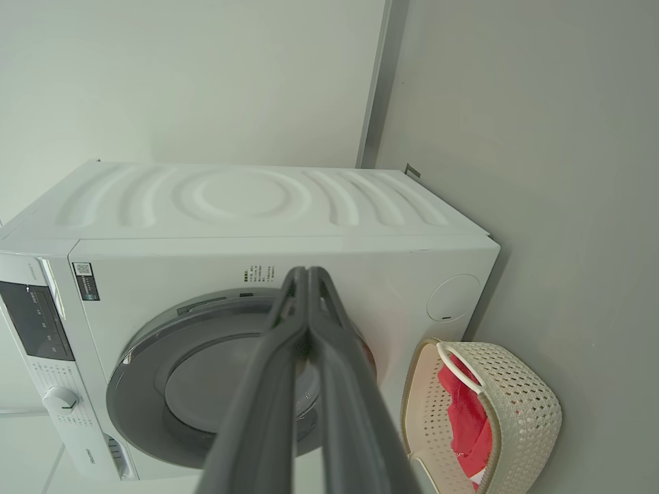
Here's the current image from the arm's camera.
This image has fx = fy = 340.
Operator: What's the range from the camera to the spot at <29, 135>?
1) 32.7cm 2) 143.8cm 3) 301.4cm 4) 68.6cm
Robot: 4
